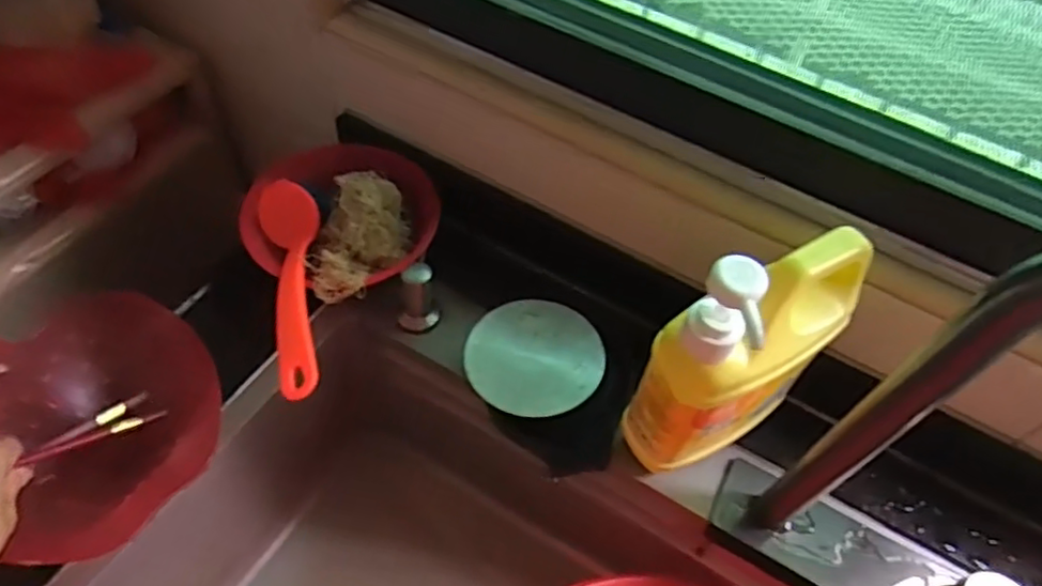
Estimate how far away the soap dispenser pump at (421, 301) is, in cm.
60.8
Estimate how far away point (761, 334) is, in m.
0.434
